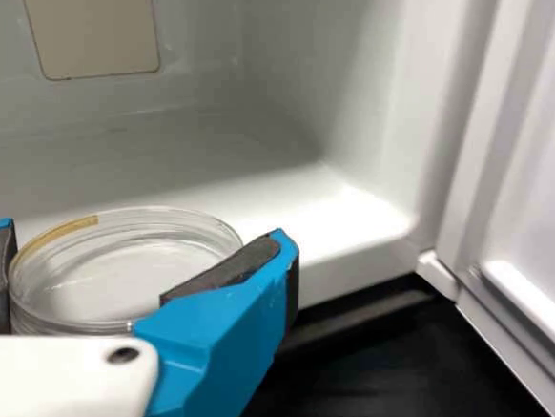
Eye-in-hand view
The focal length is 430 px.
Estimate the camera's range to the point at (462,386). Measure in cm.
The point at (462,386) appears at a camera distance of 26.5 centimeters.
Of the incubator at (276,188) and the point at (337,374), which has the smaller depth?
Between the point at (337,374) and the incubator at (276,188), the nearer to the camera turns out to be the point at (337,374).
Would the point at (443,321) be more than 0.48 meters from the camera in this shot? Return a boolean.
false
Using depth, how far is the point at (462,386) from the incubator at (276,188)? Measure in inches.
A straight line from the point at (462,386) to the incubator at (276,188) would be 7.3 inches long.
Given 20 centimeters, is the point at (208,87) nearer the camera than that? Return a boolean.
false
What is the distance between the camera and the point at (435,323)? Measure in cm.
Seen from the camera, the point at (435,323) lies at a depth of 31.1 centimeters.
